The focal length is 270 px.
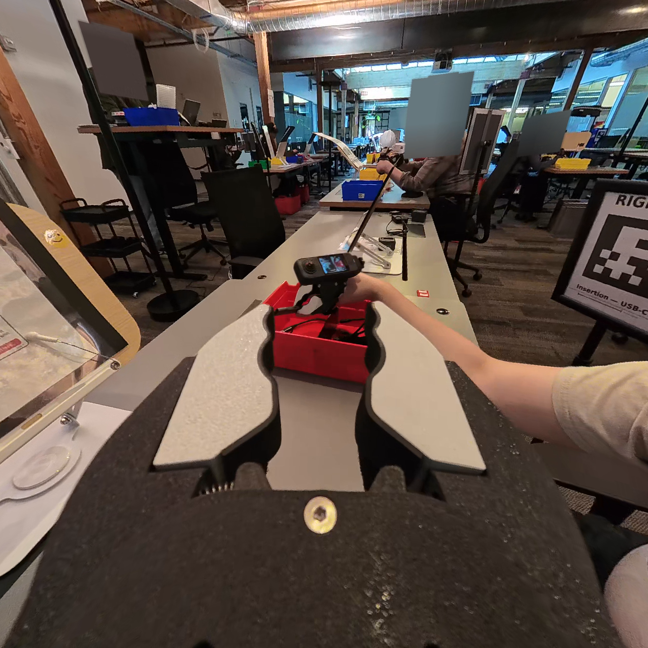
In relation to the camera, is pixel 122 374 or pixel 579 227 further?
pixel 579 227

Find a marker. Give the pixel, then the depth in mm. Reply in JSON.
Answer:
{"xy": [610, 255], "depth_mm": 632}

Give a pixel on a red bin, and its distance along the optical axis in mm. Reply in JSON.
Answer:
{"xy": [317, 354], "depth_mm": 511}

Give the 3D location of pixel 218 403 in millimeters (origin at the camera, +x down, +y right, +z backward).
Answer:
(22, -29, -75)

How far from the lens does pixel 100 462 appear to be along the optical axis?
2.39 inches

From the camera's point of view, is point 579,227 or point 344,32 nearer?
point 579,227

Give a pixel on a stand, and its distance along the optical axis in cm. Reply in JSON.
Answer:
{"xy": [52, 336], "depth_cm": 33.5}

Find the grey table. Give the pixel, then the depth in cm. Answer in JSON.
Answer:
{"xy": [315, 431], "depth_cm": 44.7}

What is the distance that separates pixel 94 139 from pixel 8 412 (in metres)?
5.79

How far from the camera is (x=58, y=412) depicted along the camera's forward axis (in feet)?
1.03

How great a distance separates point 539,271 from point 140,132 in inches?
142.13

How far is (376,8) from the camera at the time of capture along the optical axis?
13.367 ft

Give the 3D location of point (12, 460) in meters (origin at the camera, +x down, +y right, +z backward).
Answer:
(0.202, -0.460, -0.402)

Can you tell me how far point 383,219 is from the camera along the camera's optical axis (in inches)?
67.50

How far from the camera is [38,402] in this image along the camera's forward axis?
31.1 cm

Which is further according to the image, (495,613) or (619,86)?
(619,86)

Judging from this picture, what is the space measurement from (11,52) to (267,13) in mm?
3524

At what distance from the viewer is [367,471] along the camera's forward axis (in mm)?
389

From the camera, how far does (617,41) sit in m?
4.48

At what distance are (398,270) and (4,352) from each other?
1034mm

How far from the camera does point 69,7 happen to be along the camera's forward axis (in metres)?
3.70
